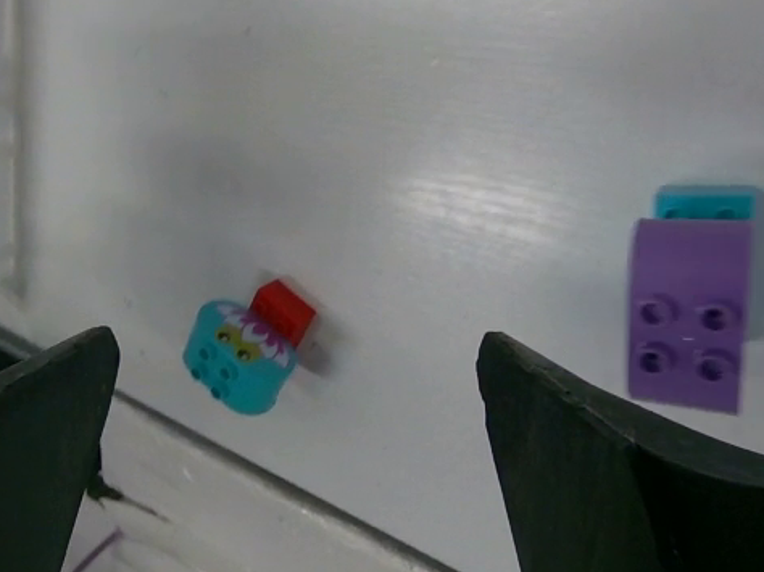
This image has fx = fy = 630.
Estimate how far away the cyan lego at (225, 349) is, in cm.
34.8
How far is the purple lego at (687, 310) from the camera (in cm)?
19.6
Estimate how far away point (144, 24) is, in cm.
37.6
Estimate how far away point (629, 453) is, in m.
0.078
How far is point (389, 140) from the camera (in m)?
0.309
